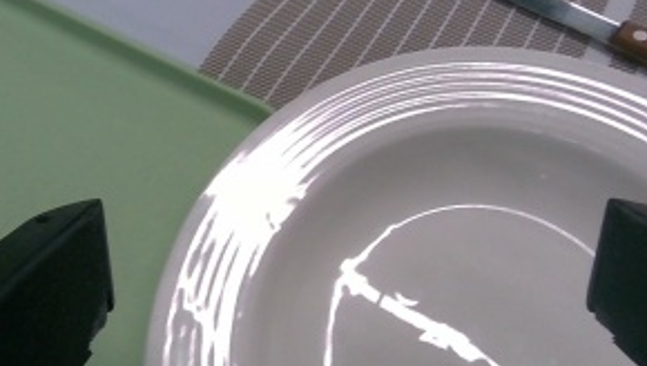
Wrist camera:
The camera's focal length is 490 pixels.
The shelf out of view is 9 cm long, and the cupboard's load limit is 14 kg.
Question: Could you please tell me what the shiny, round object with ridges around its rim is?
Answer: It is a glossy, light-coloured plate.

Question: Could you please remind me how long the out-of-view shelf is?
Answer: 9 cm

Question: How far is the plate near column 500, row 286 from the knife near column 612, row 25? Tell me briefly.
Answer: Looks like 14.0 centimetres.

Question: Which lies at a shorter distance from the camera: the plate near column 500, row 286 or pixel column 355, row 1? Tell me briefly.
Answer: The plate near column 500, row 286.

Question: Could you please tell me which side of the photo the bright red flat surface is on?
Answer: It's green, not red, and on the left.

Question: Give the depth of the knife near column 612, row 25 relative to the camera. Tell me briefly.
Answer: 22.7 centimetres or so.

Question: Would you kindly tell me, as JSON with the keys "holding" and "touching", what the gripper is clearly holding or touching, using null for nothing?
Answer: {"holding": null, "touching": null}

